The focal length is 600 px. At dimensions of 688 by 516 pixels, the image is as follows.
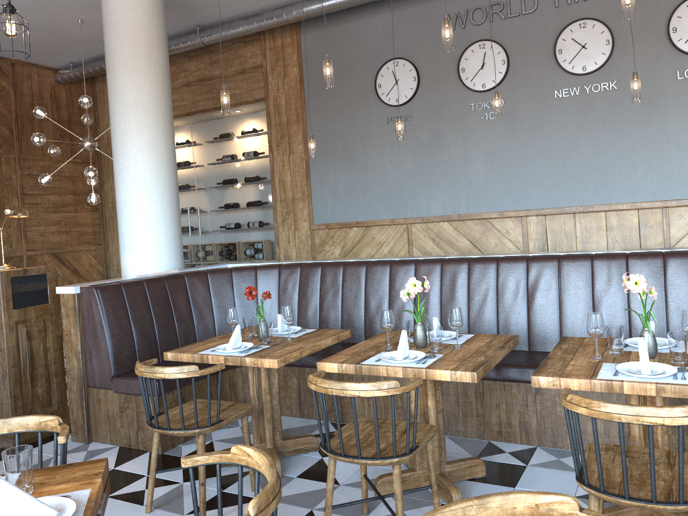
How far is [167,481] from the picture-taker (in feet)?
11.7

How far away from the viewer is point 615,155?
19.3ft

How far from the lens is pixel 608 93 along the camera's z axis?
5.90m

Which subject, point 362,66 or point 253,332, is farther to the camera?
point 362,66

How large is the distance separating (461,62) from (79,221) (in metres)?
6.18

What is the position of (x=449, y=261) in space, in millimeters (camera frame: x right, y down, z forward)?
(800, 220, 4502)

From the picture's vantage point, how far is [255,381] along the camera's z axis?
3772 millimetres

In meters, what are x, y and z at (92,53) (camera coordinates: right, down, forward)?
(-3.52, -2.51, 8.33)

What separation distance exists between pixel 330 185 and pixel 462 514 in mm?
6260

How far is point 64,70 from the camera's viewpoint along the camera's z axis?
8.78 metres

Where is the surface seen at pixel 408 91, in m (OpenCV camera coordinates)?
(0.75, -1.63, 6.89)

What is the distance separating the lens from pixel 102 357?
425 centimetres

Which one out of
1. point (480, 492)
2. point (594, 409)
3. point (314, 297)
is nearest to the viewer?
point (594, 409)

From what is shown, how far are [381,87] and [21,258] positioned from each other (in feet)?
18.1

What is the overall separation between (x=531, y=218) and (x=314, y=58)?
3349 millimetres

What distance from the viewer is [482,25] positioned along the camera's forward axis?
647 centimetres

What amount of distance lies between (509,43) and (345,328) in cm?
363

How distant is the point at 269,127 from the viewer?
7.86 meters

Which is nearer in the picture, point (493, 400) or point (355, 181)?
point (493, 400)

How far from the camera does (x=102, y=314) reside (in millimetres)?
4237

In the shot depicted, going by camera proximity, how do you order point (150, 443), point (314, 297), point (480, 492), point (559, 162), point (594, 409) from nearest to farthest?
point (594, 409)
point (480, 492)
point (150, 443)
point (314, 297)
point (559, 162)

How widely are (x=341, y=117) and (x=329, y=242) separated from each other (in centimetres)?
157

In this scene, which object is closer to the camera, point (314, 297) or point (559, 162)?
point (314, 297)
